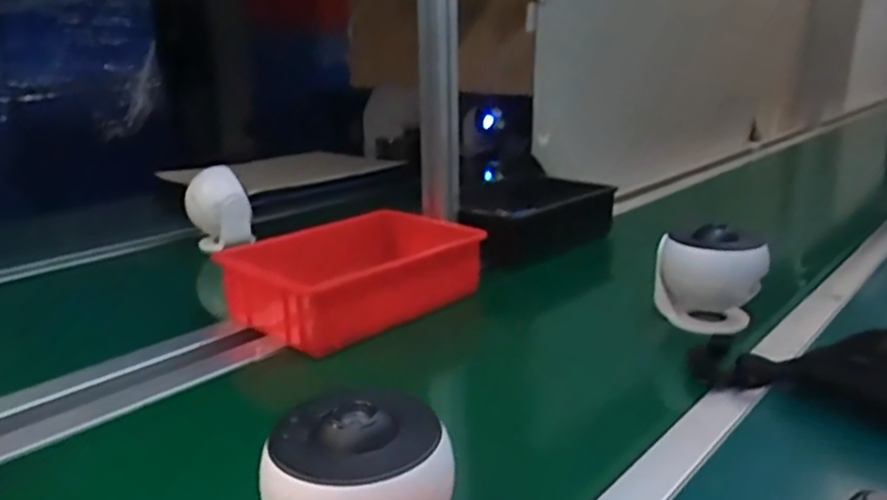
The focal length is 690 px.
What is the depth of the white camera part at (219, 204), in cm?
116.9
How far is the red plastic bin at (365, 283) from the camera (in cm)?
89.2
